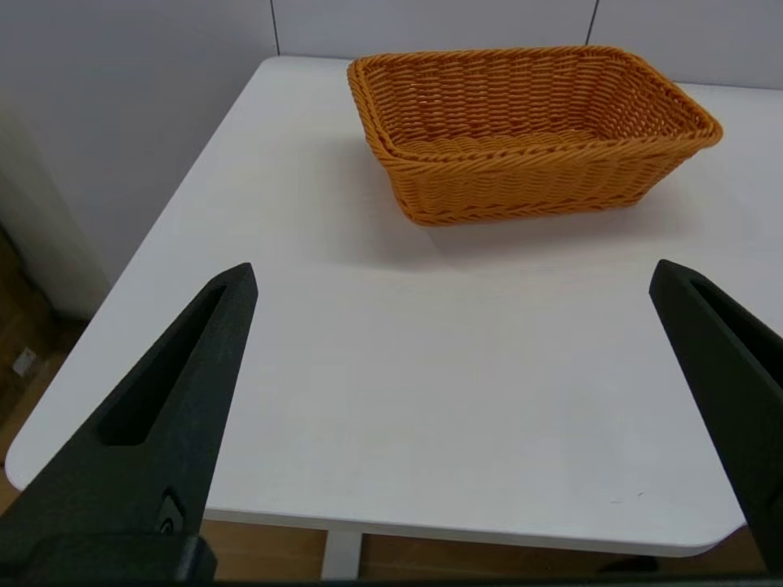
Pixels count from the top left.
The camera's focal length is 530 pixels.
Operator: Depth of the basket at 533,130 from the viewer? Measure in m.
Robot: 0.583m
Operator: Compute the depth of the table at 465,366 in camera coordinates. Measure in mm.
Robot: 366mm
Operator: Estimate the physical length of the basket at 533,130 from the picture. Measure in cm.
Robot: 29.6cm
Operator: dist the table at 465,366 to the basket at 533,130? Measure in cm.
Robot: 33.3cm
